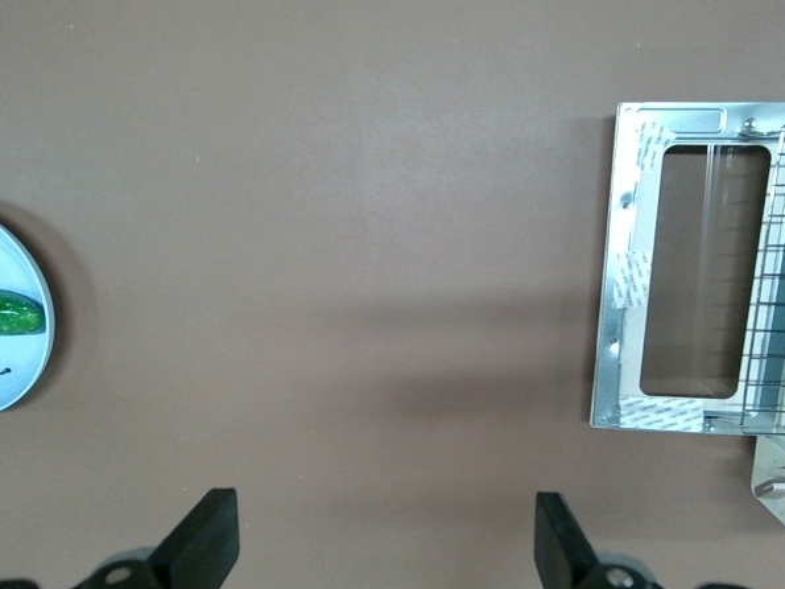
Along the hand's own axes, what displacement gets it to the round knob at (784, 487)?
It's 0.310 m right, 0.125 m down and 0.260 m forward in the gripper's frame.
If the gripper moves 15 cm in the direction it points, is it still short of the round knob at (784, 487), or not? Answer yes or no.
Yes
